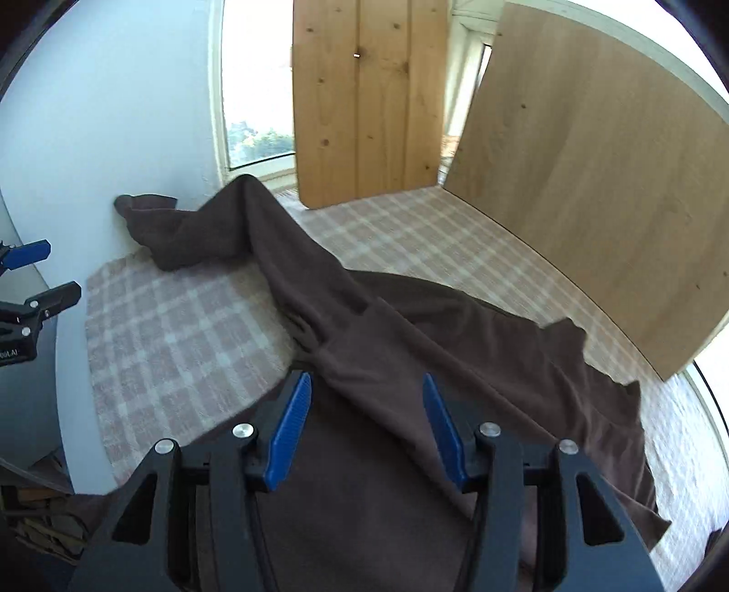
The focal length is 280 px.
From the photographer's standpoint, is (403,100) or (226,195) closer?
(226,195)

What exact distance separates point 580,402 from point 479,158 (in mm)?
418

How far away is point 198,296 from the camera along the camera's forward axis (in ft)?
0.88

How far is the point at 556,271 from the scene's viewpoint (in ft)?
1.27

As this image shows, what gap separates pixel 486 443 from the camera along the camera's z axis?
2.61 inches

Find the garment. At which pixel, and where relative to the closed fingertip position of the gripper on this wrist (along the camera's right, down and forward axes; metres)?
(479, 346), offset (0.108, 0.009, 0.123)

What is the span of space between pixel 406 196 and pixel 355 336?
316mm

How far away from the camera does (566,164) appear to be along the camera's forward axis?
1.036 feet

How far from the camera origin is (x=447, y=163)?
506mm

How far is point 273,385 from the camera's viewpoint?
0.22m

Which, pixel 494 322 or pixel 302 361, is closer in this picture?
pixel 302 361

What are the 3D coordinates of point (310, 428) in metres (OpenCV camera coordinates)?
(-0.039, 0.093, 0.183)

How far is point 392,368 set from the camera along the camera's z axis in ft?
0.71

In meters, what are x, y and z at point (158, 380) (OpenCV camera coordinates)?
(-0.194, 0.076, 0.202)

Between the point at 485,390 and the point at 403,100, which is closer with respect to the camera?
the point at 485,390

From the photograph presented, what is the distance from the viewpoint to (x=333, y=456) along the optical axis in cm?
17.2

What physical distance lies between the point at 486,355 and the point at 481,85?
45.0 cm

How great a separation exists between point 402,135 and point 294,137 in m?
0.19
